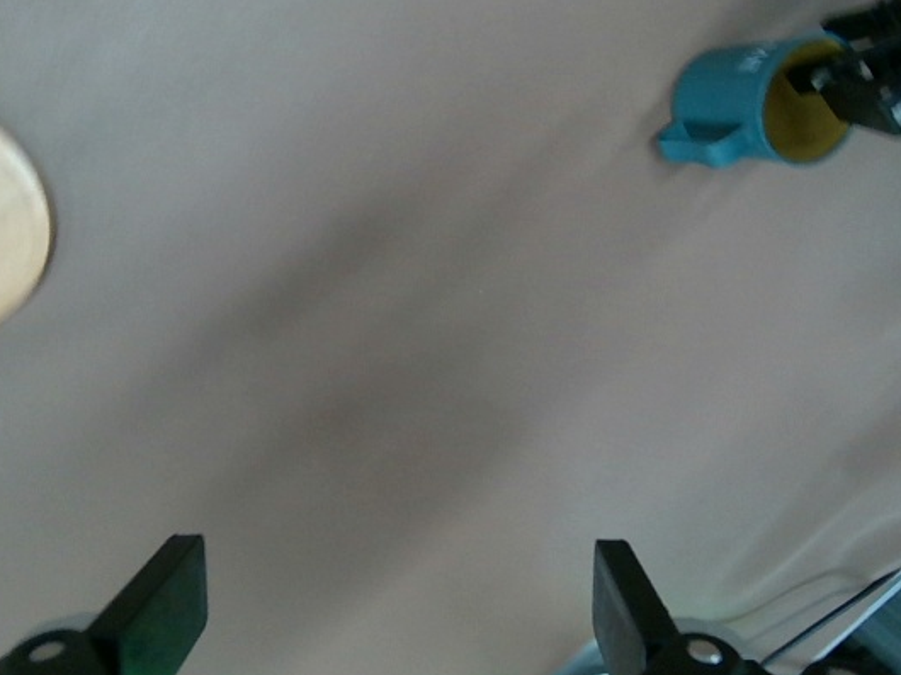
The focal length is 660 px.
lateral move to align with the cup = Right by 19.8 cm
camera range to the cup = 41.9 cm
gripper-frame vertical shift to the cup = Up by 16.1 cm
